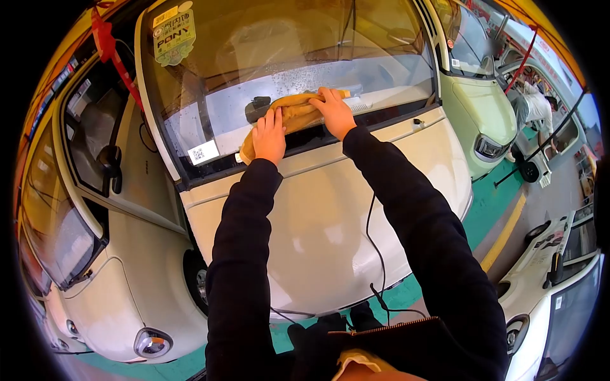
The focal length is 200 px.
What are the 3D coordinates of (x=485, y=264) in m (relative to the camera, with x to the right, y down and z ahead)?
(1.708, 0.585, 1.271)

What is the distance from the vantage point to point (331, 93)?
40.7 centimetres

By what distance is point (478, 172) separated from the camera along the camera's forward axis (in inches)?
41.03

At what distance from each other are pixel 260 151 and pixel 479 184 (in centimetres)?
213.1

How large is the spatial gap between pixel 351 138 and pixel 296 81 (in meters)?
0.24

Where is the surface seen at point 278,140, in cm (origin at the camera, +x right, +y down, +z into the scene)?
(-7.6, -14.7, 43.0)

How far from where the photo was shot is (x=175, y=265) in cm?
79.3

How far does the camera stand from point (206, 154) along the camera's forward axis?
1.615 feet

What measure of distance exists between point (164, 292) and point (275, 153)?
863mm

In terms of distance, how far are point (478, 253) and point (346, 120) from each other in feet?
7.42

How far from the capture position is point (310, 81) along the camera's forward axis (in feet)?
1.53

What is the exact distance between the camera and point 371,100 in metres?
0.60

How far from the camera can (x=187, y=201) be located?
53.0 centimetres

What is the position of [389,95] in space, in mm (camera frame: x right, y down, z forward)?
(297, -415, 620)

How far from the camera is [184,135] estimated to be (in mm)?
666

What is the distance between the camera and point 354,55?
89.6 centimetres

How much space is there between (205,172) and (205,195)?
0.233 feet
